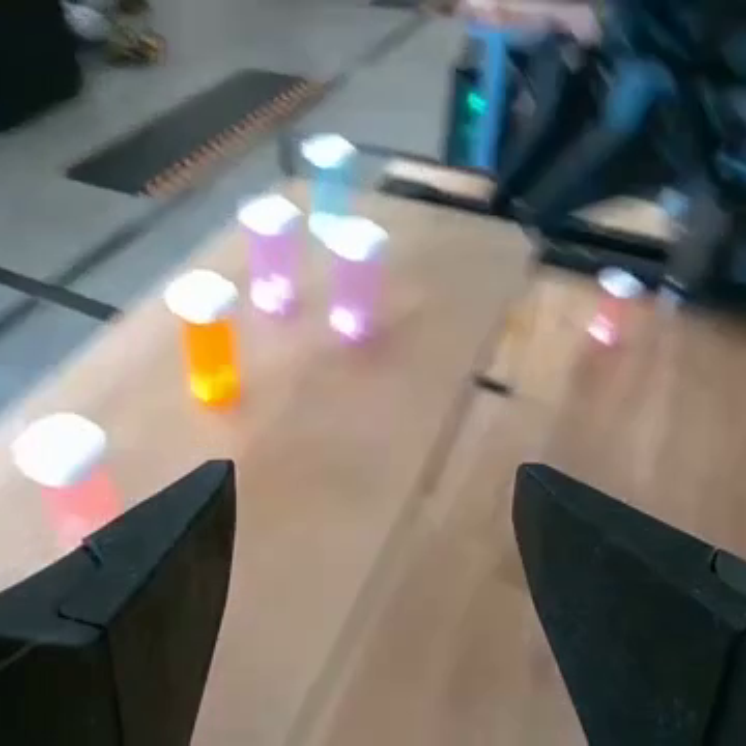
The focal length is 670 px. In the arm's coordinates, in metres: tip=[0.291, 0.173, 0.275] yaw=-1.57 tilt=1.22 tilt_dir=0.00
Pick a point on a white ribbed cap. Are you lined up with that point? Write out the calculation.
White ribbed cap: at (326, 148)
Spot straight below the gripper: below the picture
Offset right in the picture ≈ -0.012 m
Offset up in the picture ≈ 0.331 m
Picture right, in the arm's axes = (cos(yaw), sin(yaw)) = (cos(-1.57), sin(-1.57)) = (0.001, -1.000)
Picture up, in the arm's axes = (-sin(yaw), cos(yaw)) = (1.000, 0.001)
Move = offset right · picture right + offset up · picture up = -0.012 · (0.001, -1.000) + 0.331 · (1.000, 0.001) = (0.331, 0.012) m
Goal = tip + move = (0.291, 0.173) + (0.331, 0.012) = (0.622, 0.185) m
Distance to move = √(0.331² + 0.012²) = 0.331 m
Lined up (within 0.02 m)? 0.331 ≥ 0.02, so no
